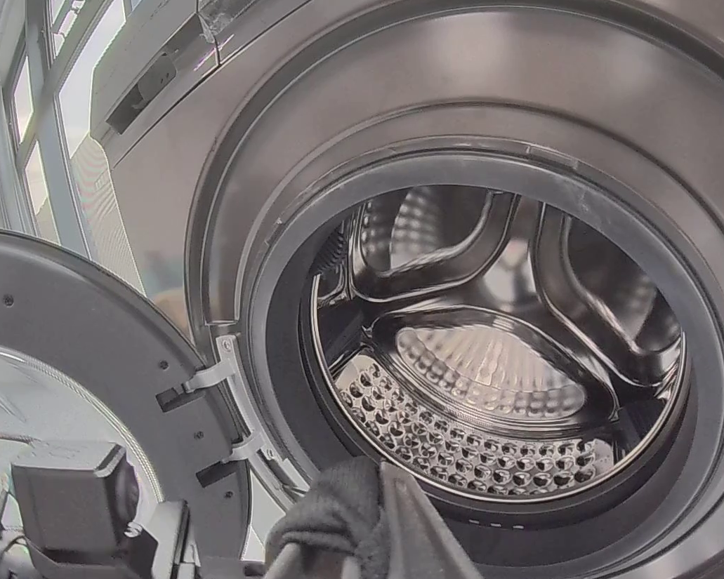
Work out how far the drum at (504,356) is from the spot at pixel (214,178).
Options: 91.4 cm | 63.1 cm | 132.5 cm | 43.6 cm
Answer:
43.6 cm
Give me the range from the camera to the drum at (504,356).
Options: 49.7 cm | 75.9 cm | 115.8 cm | 176.8 cm
Answer:
49.7 cm
What's the z-distance of the spot at pixel (236,384) from the camera?
Options: 18.6 cm | 31.6 cm
Answer:
31.6 cm
I'd like the distance from the camera to the spot at pixel (411,104).
Options: 33.5 cm | 8.3 cm | 16.7 cm | 4.1 cm
Answer:
16.7 cm
What distance is the spot at pixel (634,344) from the camera at?
Options: 40.5 cm | 24.5 cm
Answer:
40.5 cm
Depth estimate for the spot at pixel (435,113), please.
Options: 10.0 cm | 43.5 cm | 16.3 cm | 26.6 cm
Answer:
16.3 cm
How far off is the spot at pixel (74,238) from whoever took this picture?
Options: 204.3 cm | 95.5 cm
Answer:
204.3 cm
